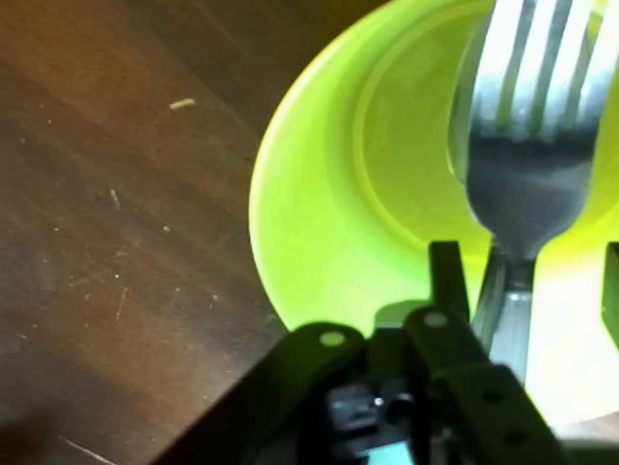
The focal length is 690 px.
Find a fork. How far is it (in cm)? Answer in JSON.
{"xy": [542, 86], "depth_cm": 15.9}
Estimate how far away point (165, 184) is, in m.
0.202
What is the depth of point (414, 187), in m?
0.201
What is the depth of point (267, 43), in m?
0.178
